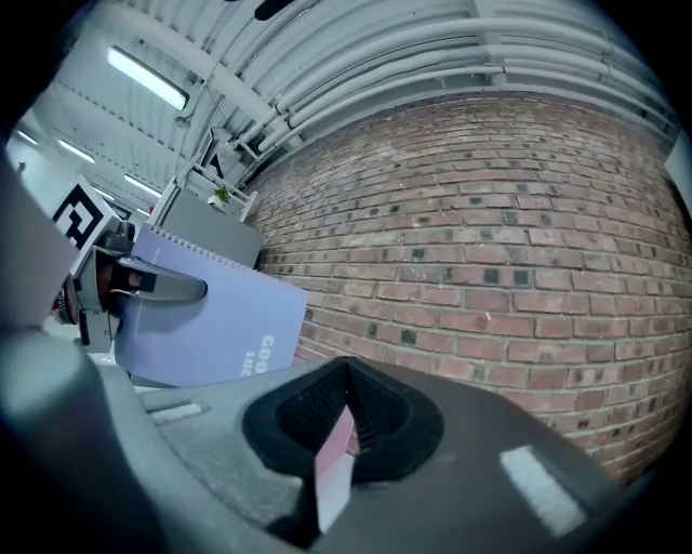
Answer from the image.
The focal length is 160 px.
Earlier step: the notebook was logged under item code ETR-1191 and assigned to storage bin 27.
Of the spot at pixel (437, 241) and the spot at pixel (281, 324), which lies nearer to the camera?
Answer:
spot at pixel (281, 324)
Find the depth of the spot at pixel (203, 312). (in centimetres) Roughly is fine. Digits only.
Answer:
16
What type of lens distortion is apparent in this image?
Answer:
Strong wide-angle, fisheye distortion.
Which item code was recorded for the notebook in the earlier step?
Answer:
ETR-1191
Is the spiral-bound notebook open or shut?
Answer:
The spiral-bound notebook is shut.
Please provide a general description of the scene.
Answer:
A wide-angle view shows a gripper in the foreground holding a thin pink and white item, with a large brick wall behind it. To the left, another gripper bearing a black and white square marker holds a purple spiral notebook. White pipes and long bright light fixtures run along the ceiling.
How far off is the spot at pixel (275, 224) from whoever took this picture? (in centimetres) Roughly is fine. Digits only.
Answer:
97
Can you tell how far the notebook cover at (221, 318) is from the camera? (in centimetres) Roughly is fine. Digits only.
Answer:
18
